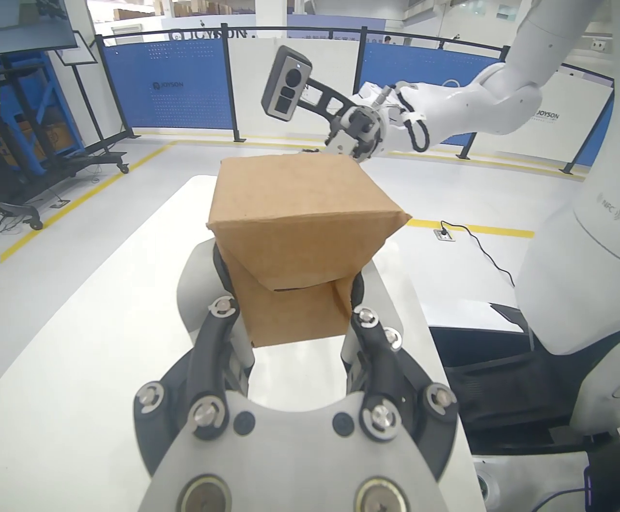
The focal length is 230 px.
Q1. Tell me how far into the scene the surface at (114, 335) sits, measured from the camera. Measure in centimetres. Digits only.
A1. 32.6

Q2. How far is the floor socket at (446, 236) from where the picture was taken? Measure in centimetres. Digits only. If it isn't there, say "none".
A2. 160.5

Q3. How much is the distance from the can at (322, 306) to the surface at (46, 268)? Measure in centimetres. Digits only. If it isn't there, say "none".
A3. none

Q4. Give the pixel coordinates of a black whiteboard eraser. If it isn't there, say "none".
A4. none

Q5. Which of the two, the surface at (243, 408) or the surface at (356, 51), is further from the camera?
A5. surface at (356, 51)

